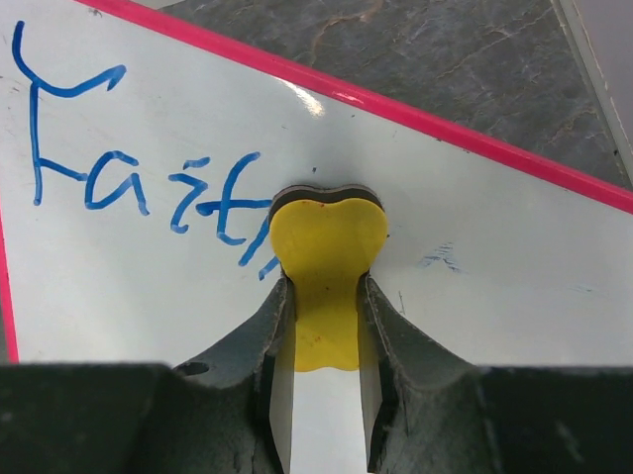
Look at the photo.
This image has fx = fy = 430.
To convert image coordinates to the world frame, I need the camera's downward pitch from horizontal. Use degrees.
84°.
